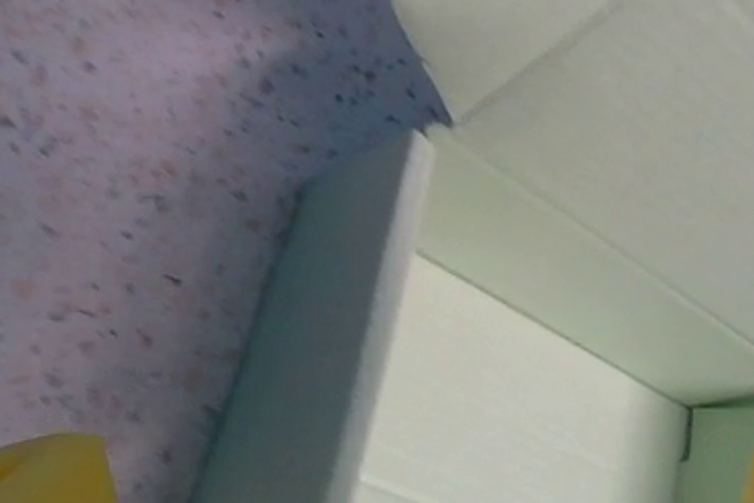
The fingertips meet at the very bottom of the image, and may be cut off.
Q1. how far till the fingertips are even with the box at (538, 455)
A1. 3 in

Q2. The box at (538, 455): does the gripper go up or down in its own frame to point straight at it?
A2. Down

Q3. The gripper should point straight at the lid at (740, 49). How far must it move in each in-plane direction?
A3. Right by 2 in, then up by 1 in

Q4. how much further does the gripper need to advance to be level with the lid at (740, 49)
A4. 2 in

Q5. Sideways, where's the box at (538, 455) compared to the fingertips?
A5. Right by 1 in

